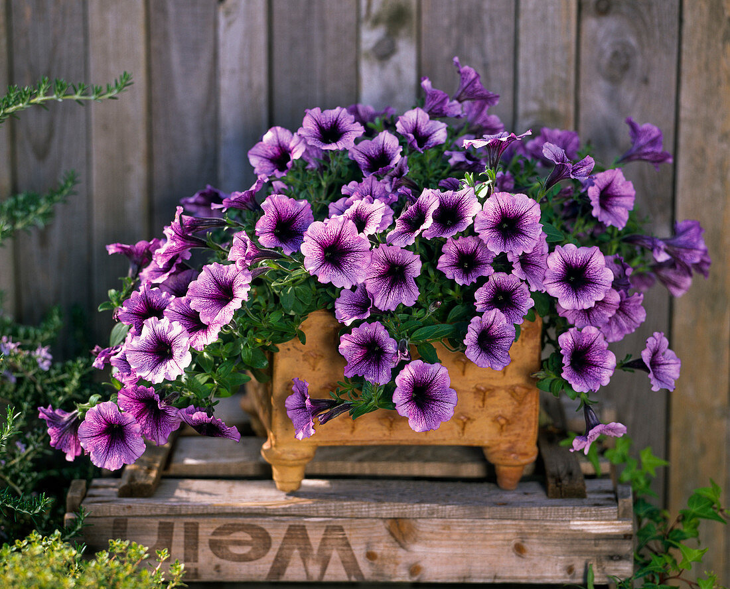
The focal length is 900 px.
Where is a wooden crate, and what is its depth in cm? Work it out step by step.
Pixel: (362, 519)
Endpoints: (68, 506), (633, 532)
Span in pixels = sqrt((633 - 68)**2 + (532 - 506)**2) = 566 px
Actual span ~ 53.6 cm
Distance = focal length * actual span / span in pixels = 900 * 53.6 / 566 = 85.2 cm
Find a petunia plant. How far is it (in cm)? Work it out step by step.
Pixel: (386, 273)
Endpoints: (44, 411), (693, 222)
Span in pixels = sqrt((693 - 44)**2 + (411 - 222)**2) = 676 px
Actual span ~ 60.4 cm
Distance = focal length * actual span / span in pixels = 900 * 60.4 / 676 = 80.4 cm
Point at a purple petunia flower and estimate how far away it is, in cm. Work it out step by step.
Pixel: (424, 394)
Endpoints: (415, 360), (433, 429)
Span in pixels = sqrt((433 - 415)**2 + (429 - 360)**2) = 71 px
Actual span ~ 6.1 cm
Distance = focal length * actual span / span in pixels = 900 * 6.1 / 71 = 77.3 cm
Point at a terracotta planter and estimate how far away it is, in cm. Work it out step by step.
Pixel: (472, 422)
Endpoints: (248, 402), (537, 407)
Span in pixels = sqrt((537 - 248)**2 + (407 - 402)**2) = 289 px
Actual span ~ 27.0 cm
Distance = focal length * actual span / span in pixels = 900 * 27.0 / 289 = 84.1 cm
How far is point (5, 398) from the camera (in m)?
0.936
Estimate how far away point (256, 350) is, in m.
0.813
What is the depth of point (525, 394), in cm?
84.3
